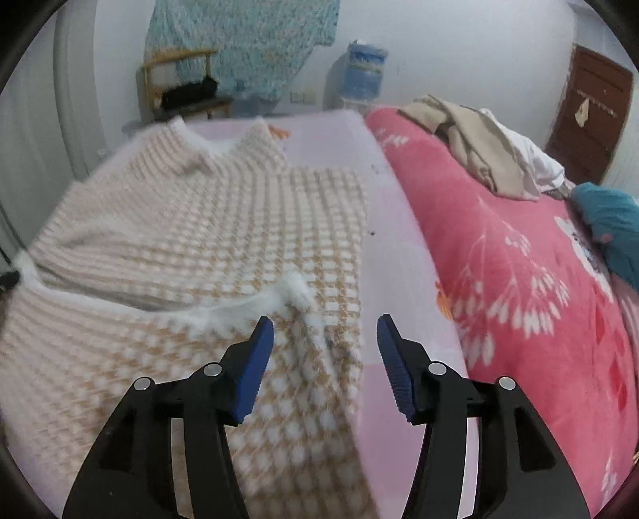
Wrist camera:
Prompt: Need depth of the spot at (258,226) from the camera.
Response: The camera is 212 millimeters from the spot at (258,226).

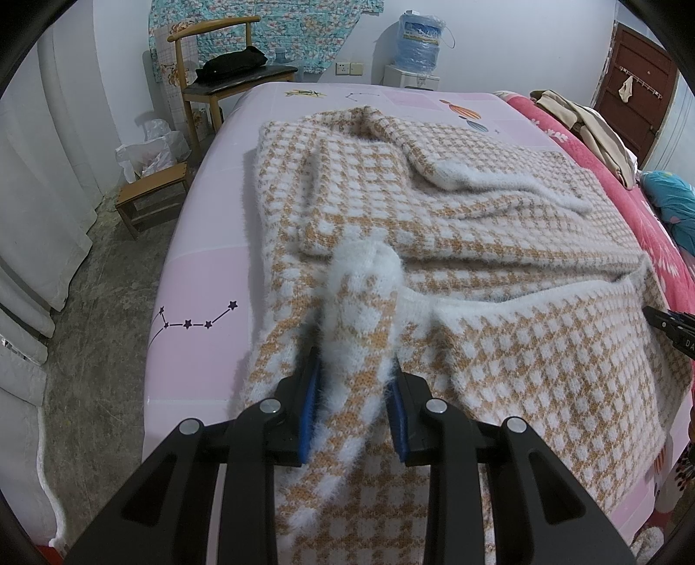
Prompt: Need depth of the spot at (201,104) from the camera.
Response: The camera is 1061 millimeters from the spot at (201,104).

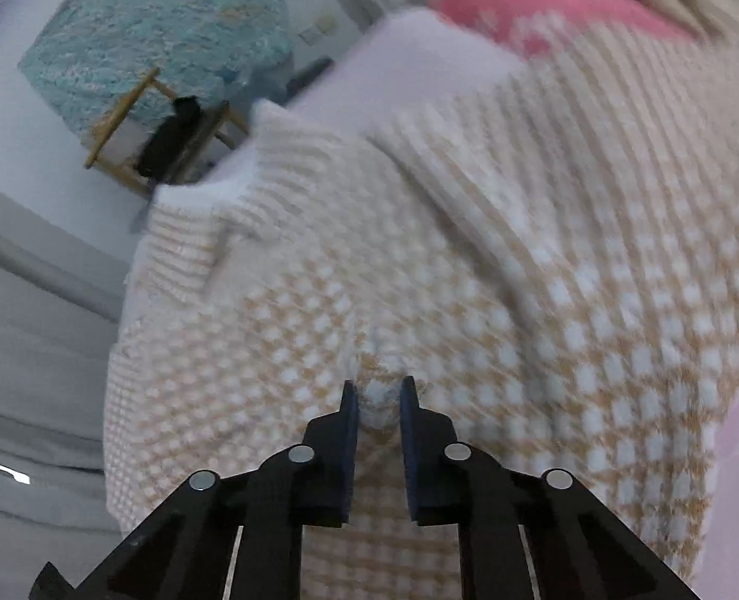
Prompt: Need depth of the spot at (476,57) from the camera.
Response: The camera is 171 millimeters from the spot at (476,57).

